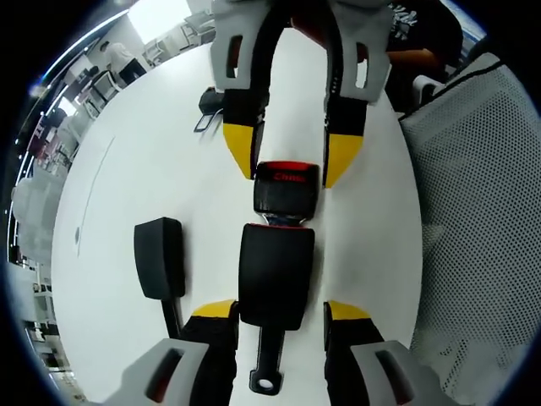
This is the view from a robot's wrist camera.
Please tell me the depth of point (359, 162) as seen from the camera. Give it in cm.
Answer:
15.5
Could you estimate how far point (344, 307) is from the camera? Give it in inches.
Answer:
3.5
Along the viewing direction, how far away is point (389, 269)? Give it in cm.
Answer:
12.6
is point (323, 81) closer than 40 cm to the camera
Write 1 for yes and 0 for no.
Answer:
1
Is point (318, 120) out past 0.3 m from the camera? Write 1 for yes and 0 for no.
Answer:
0
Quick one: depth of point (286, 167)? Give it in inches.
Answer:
5.1
